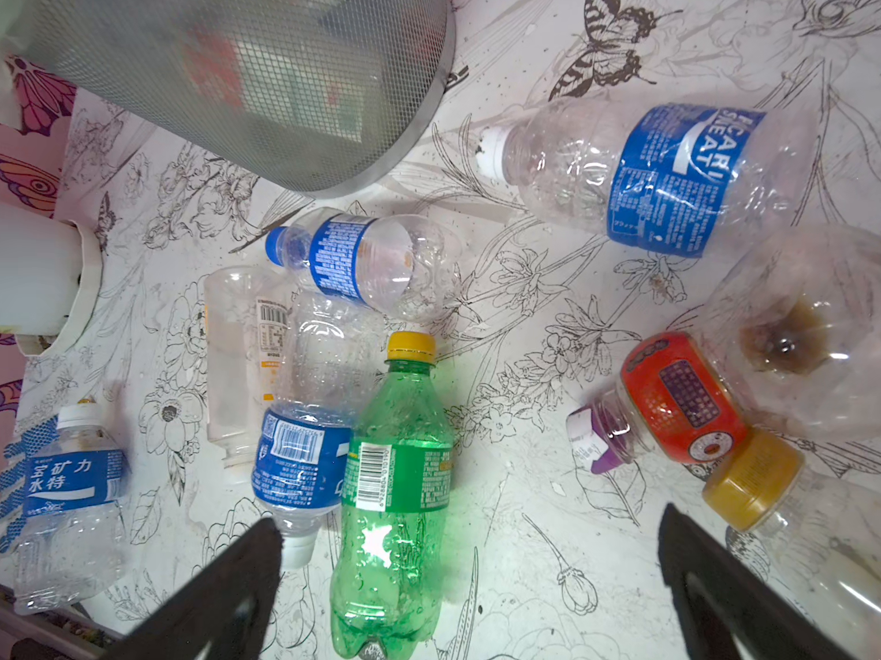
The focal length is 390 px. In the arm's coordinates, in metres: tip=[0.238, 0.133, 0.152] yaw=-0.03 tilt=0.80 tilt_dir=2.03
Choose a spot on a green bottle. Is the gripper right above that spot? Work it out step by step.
Green bottle: at (385, 589)
Where the gripper would land: (580, 470)
Gap right in the picture ≈ -0.090 m
Gap up in the picture ≈ -0.054 m
Picture right, in the arm's axes = (cos(yaw), sin(yaw)) = (cos(-0.03), sin(-0.03)) = (1.000, -0.030)
Picture up, in the arm's axes = (-sin(yaw), cos(yaw)) = (0.030, 1.000)
Move = gap right × picture right + gap up × picture up = -0.090 × (1.000, -0.030) + (-0.054) × (0.030, 1.000) = (-0.092, -0.051) m
New position = tip + move = (0.238, 0.133) + (-0.092, -0.051) = (0.146, 0.082) m
Length of the move = √((-0.092)² + (-0.051)²) = 0.105 m
Lined up (within 0.02 m)? 0.105 ≥ 0.02, so no
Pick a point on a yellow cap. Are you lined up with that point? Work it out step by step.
Yellow cap: at (754, 474)
Where the gripper would land: (580, 470)
Gap right in the picture ≈ 0.076 m
Gap up in the picture ≈ 0.007 m
Picture right, in the arm's axes = (cos(yaw), sin(yaw)) = (cos(-0.03), sin(-0.03)) = (1.000, -0.030)
Picture up, in the arm's axes = (-sin(yaw), cos(yaw)) = (0.030, 1.000)
Move = gap right × picture right + gap up × picture up = 0.076 × (1.000, -0.030) + 0.007 × (0.030, 1.000) = (0.076, 0.005) m
New position = tip + move = (0.238, 0.133) + (0.076, 0.005) = (0.314, 0.138) m
Length of the move = √(0.076² + 0.005²) = 0.076 m
Lined up (within 0.02 m)? 0.076 ≥ 0.02, so no
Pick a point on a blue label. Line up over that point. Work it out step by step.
Blue label: at (685, 145)
Where the gripper would land: (580, 470)
Gap right in the picture ≈ 0.062 m
Gap up in the picture ≈ 0.135 m
Picture right, in the arm's axes = (cos(yaw), sin(yaw)) = (cos(-0.03), sin(-0.03)) = (1.000, -0.030)
Picture up, in the arm's axes = (-sin(yaw), cos(yaw)) = (0.030, 1.000)
Move = gap right × picture right + gap up × picture up = 0.062 × (1.000, -0.030) + 0.135 × (0.030, 1.000) = (0.066, 0.133) m
New position = tip + move = (0.238, 0.133) + (0.066, 0.133) = (0.304, 0.266) m
Length of the move = √(0.066² + 0.133²) = 0.148 m
Lined up to begin with (within 0.02 m)? 0.148 ≥ 0.02, so no
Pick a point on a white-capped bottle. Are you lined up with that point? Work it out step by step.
White-capped bottle: at (682, 178)
Where the gripper would land: (580, 470)
Gap right in the picture ≈ 0.060 m
Gap up in the picture ≈ 0.123 m
Picture right, in the arm's axes = (cos(yaw), sin(yaw)) = (cos(-0.03), sin(-0.03)) = (1.000, -0.030)
Picture up, in the arm's axes = (-sin(yaw), cos(yaw)) = (0.030, 1.000)
Move = gap right × picture right + gap up × picture up = 0.060 × (1.000, -0.030) + 0.123 × (0.030, 1.000) = (0.064, 0.121) m
New position = tip + move = (0.238, 0.133) + (0.064, 0.121) = (0.302, 0.254) m
Length of the move = √(0.064² + 0.121²) = 0.137 m
Lined up (within 0.02 m)? 0.137 ≥ 0.02, so no
